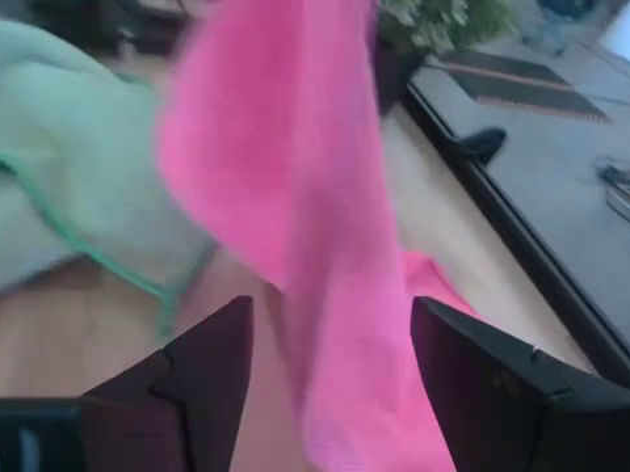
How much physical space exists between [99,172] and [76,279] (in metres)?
0.064

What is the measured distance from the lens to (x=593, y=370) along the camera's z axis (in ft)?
1.000

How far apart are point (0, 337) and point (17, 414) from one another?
20.6 centimetres

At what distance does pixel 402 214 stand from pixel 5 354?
288mm

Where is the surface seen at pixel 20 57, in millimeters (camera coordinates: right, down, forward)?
(-198, -121, 275)

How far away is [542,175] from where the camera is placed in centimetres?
247.6

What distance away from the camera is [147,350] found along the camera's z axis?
0.698 ft

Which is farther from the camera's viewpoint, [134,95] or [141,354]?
[134,95]

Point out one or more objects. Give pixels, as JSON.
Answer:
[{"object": "hanging pink cloth", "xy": [292, 197]}]

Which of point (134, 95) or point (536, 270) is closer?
point (134, 95)

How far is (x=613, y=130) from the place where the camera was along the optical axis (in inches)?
131.25

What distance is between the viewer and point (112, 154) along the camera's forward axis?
0.253 metres

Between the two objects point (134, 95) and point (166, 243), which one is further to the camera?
point (134, 95)

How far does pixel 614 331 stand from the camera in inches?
12.26

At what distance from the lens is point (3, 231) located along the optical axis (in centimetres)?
20.6

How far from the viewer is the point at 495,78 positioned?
344.7 cm

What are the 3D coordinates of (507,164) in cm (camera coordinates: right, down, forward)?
(107.8, -40.3, 244.8)

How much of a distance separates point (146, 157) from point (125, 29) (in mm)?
209
